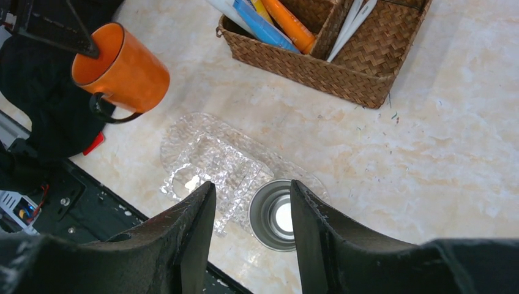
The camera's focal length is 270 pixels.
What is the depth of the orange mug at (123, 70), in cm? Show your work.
Real size ≈ 9.7 cm
Edge pixels: (89, 106), (145, 47)
Apparent size = √((145 - 89)² + (106 - 47)²) = 81 px
Distance from the camera = focal length · real size / apparent size = 270 · 9.7 / 81 = 32.3 cm
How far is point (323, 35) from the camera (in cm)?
36.5
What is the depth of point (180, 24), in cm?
51.0
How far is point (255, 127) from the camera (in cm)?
42.0
